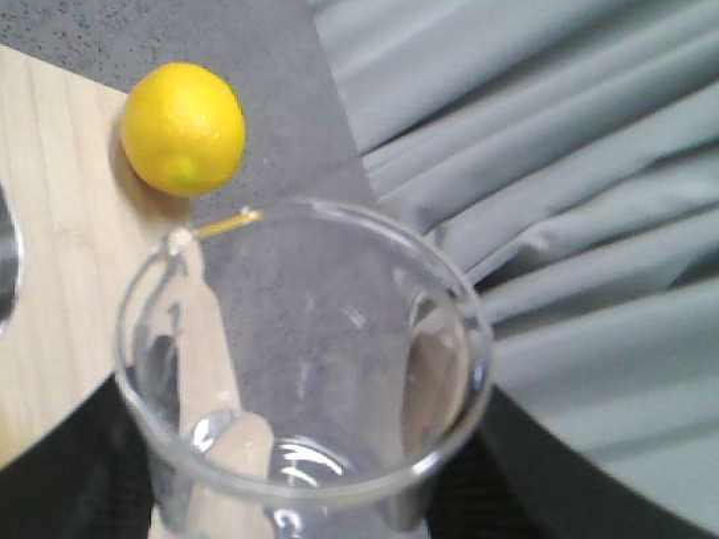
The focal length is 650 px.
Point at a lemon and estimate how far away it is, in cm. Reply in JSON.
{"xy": [182, 118], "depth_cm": 32.2}
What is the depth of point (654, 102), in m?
0.553
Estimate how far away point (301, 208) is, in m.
0.105
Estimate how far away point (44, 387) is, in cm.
26.1
